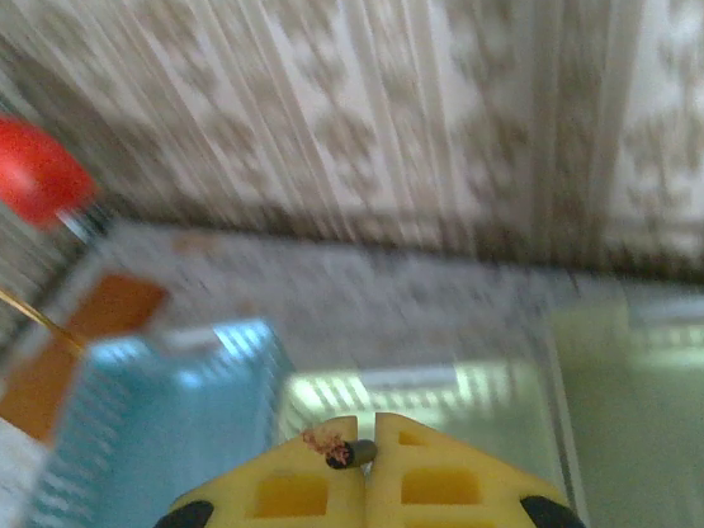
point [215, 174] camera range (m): 0.615
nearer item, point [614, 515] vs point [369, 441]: point [369, 441]
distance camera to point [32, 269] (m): 0.743
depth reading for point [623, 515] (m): 0.368
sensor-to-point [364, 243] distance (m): 0.619
